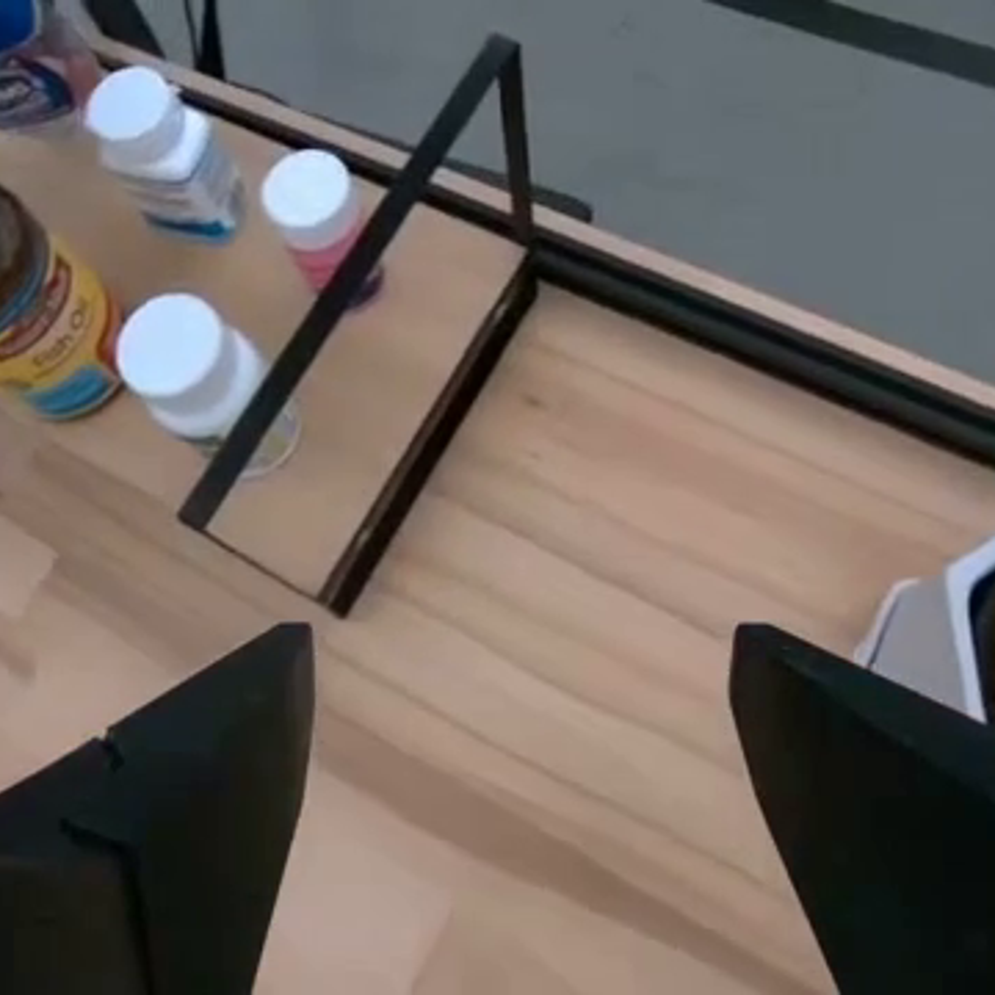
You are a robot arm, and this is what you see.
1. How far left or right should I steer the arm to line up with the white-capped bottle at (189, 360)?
Left: 11.0 centimeters
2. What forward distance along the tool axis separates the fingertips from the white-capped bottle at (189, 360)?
24.5 centimeters
